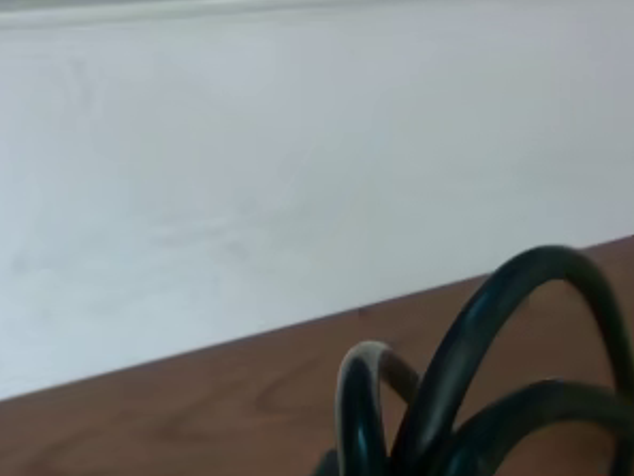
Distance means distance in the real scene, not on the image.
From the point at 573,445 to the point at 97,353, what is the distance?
1.569ft

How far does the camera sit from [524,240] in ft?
2.869

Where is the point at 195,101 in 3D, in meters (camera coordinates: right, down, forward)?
(-0.107, -0.123, 0.640)

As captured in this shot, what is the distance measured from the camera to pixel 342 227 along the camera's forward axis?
76.2cm

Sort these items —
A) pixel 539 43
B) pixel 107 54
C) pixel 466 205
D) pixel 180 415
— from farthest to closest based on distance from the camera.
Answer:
pixel 466 205, pixel 539 43, pixel 180 415, pixel 107 54

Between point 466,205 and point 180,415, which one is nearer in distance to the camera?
point 180,415

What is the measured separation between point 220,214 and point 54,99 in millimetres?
183

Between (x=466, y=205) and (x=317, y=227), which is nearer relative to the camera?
(x=317, y=227)

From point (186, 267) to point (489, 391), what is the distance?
33.4 centimetres

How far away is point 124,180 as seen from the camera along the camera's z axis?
0.651 m

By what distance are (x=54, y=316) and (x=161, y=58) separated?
0.877 feet

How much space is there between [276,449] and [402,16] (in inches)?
16.87

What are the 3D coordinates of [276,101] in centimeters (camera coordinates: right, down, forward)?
(-3.6, -12.9, 66.6)

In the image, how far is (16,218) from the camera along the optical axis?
63.3 centimetres

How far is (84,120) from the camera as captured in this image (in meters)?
0.614

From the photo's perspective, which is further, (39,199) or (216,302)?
(216,302)

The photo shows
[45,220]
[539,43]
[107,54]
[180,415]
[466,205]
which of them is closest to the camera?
[107,54]

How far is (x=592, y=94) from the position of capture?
0.803 meters

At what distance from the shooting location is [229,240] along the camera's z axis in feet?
2.356

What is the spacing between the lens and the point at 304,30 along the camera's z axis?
64.4cm

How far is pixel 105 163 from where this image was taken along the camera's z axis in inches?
25.11

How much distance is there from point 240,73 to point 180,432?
337 mm

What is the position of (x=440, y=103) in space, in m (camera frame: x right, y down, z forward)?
(0.134, -0.144, 0.733)
